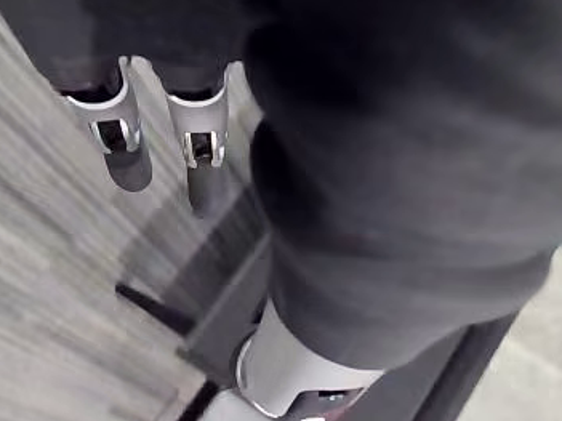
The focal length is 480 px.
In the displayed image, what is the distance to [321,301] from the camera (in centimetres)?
8.6

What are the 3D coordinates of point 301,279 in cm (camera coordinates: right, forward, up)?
(0.4, 8.5, -1.3)

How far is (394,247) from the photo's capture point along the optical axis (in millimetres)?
72

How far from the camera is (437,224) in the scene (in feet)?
0.218

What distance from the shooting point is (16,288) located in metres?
0.707

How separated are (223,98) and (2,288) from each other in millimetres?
702

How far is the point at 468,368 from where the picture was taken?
0.526 m

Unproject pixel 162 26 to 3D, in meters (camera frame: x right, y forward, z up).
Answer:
(-0.018, 0.076, 0.027)

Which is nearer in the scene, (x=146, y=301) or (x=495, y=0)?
(x=495, y=0)

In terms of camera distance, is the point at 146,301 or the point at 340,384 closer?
the point at 340,384

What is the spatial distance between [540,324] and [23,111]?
0.691m

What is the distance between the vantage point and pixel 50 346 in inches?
30.58

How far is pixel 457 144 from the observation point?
0.057 m

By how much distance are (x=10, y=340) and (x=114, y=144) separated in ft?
2.358

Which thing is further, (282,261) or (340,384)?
(340,384)

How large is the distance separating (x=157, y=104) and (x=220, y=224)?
0.966ft

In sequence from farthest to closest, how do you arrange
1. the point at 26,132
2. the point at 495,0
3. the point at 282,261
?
the point at 26,132 → the point at 282,261 → the point at 495,0

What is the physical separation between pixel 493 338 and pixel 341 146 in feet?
1.814

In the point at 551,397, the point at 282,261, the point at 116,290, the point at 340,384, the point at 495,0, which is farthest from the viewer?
the point at 116,290

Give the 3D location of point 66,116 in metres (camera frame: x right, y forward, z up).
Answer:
(-0.305, 0.705, 0.131)

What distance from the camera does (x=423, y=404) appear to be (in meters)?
0.517

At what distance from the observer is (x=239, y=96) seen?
3.147ft

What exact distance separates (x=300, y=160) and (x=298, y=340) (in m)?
0.047
